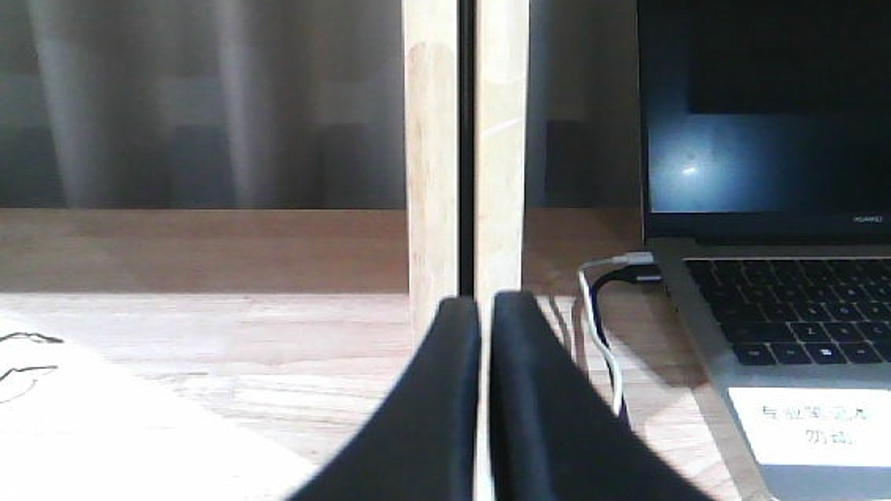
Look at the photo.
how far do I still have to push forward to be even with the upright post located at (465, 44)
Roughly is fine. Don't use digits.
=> Six inches
